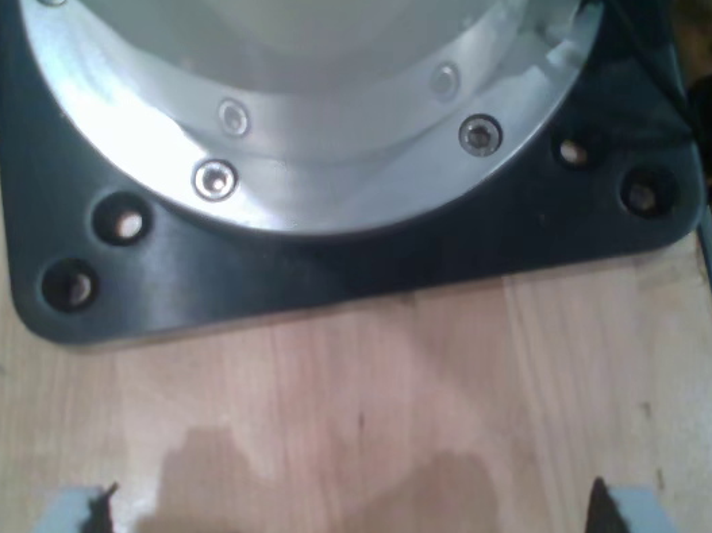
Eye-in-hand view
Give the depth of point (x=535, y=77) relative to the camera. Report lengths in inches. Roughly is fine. It's about 6 in away.
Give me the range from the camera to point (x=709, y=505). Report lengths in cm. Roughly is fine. About 17 cm.
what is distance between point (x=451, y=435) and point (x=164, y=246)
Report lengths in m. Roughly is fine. They're about 0.07 m apart.
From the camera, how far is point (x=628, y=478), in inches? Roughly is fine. Around 7 in.
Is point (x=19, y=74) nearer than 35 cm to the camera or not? Yes.
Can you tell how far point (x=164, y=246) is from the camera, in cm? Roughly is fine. Somewhere near 18 cm.
